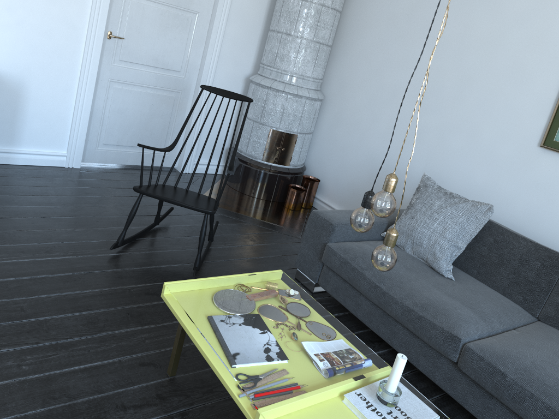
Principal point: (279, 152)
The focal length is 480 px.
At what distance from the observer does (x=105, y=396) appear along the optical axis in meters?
1.79

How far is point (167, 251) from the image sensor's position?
3015 millimetres

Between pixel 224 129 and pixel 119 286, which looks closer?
pixel 119 286

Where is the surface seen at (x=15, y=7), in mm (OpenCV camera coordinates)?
(-1872, -1028, 3409)

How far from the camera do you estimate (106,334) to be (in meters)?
2.13

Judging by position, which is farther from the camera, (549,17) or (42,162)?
(42,162)

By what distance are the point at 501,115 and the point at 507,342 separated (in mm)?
1627

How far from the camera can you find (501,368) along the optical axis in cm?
203

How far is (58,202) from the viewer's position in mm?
3288

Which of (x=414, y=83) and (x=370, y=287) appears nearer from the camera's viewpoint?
(x=370, y=287)

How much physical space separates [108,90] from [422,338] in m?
3.08

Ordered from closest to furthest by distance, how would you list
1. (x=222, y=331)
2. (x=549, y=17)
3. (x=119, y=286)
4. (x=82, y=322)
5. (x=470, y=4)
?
(x=82, y=322)
(x=119, y=286)
(x=549, y=17)
(x=470, y=4)
(x=222, y=331)

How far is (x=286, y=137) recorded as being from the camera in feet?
14.4

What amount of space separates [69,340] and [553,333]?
233 centimetres

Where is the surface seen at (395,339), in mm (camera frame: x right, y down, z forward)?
(594, 960, 2462)

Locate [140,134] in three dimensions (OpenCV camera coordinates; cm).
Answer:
(-126, -16, 433)

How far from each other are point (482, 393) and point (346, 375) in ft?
32.1

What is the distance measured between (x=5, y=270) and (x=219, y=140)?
2606 millimetres

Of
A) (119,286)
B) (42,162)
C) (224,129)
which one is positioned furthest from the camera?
(224,129)

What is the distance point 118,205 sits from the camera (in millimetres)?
3495

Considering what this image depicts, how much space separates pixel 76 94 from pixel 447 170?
2953 millimetres

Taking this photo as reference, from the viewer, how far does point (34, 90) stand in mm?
3658

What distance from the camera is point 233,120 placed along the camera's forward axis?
4800 millimetres
